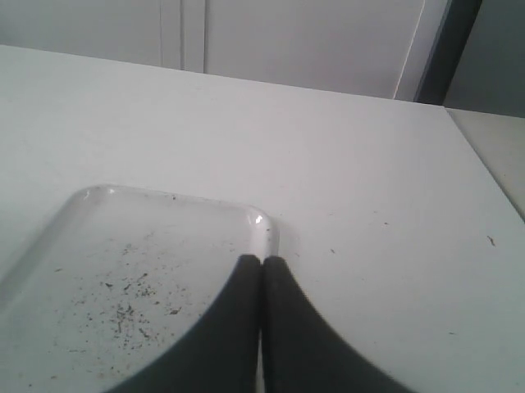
**Question:** How deep is the tray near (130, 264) relative to the fingertips, in the gripper's pointing direction? [inches] Just the number.
**Answer:** 7.3

**Question:** left or right for the tray
**Answer:** left

